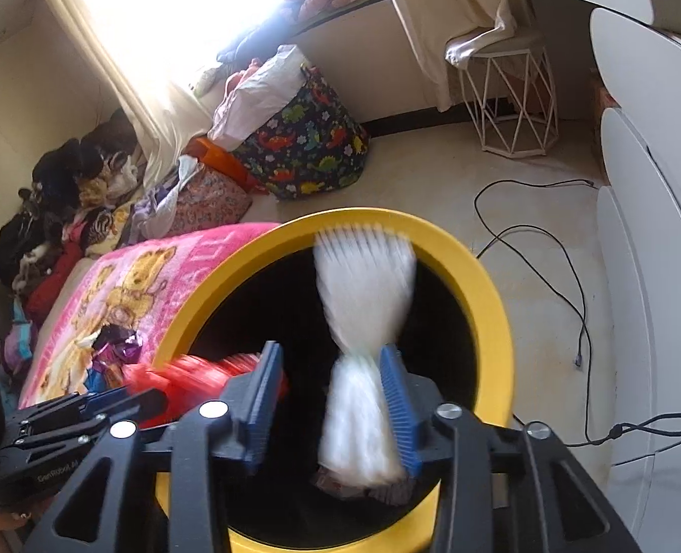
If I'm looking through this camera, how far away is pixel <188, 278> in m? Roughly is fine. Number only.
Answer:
0.37
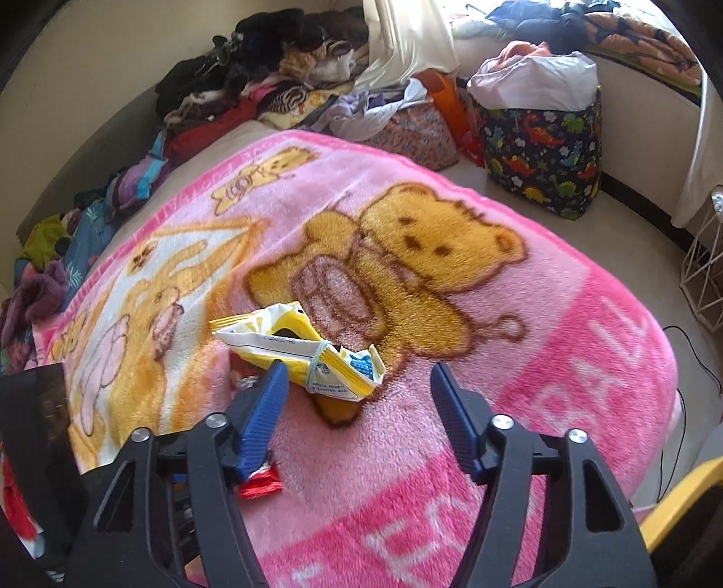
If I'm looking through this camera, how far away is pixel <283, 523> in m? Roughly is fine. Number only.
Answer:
0.12
